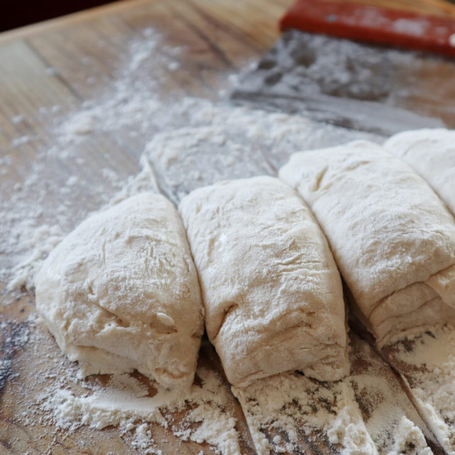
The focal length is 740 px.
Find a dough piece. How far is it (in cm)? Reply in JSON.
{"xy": [265, 282], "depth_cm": 27.4}
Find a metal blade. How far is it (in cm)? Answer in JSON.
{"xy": [382, 86], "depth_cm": 40.6}
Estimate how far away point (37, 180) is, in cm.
35.6
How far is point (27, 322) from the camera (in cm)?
30.1
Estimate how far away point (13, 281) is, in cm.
31.2
